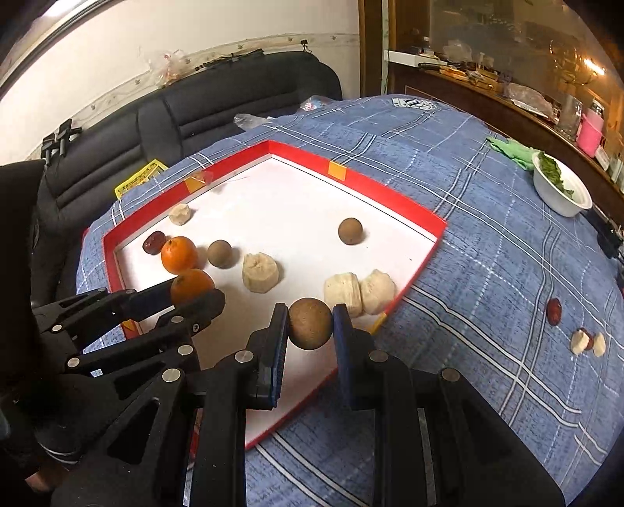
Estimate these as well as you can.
Compute the depth of the blue checked cloth at (468, 242) in camera coordinates. Roughly 8.0 inches
Tell me the distance from the viewpoint to the black sofa at (218, 105). Roughly 35.1 inches
how far point (240, 254) from point (266, 420) Roughly 5.4 inches
Which is farther from the spot the photo was taken from, point (200, 144) or point (119, 277)? Point (200, 144)
